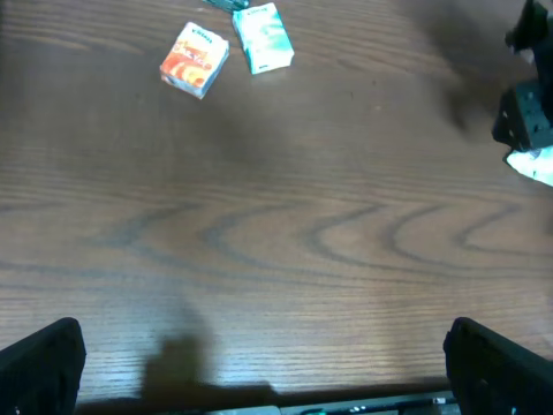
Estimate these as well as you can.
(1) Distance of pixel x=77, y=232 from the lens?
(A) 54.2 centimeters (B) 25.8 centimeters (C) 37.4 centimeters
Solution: C
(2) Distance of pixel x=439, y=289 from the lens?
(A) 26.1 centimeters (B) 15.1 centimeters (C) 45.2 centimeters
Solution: C
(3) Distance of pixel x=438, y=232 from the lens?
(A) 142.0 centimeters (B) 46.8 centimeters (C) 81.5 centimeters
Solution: B
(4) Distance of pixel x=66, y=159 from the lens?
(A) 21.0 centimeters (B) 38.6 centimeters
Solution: B
